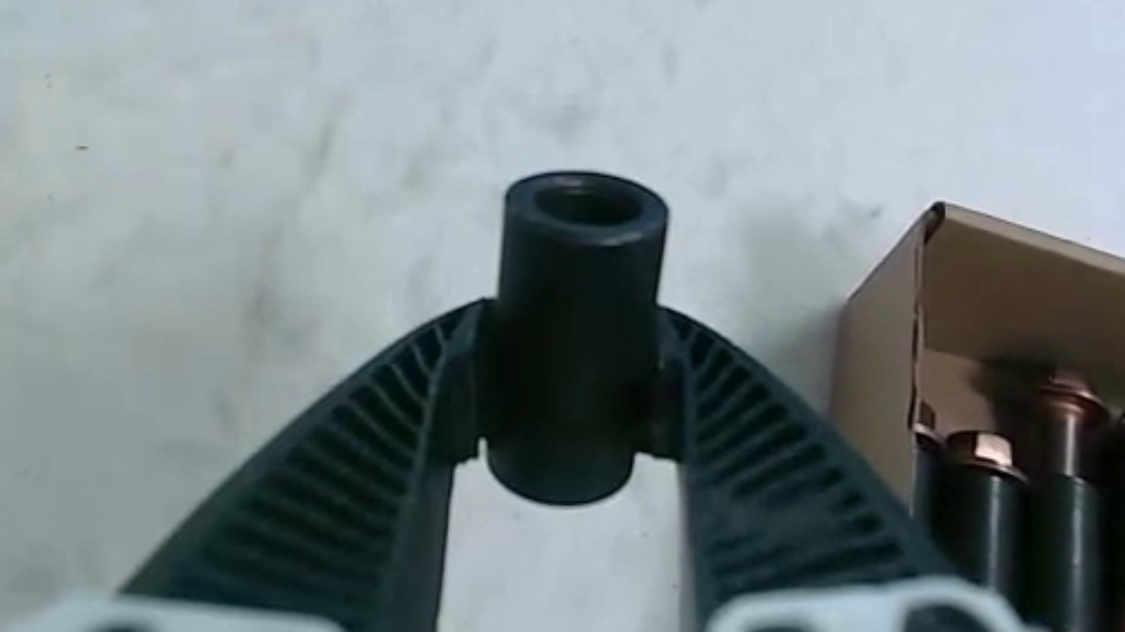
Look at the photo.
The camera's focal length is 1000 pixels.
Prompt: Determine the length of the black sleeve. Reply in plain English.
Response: Judging from the image, the black sleeve is about 4 centimeters long.

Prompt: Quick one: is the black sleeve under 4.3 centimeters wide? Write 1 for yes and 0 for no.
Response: 1

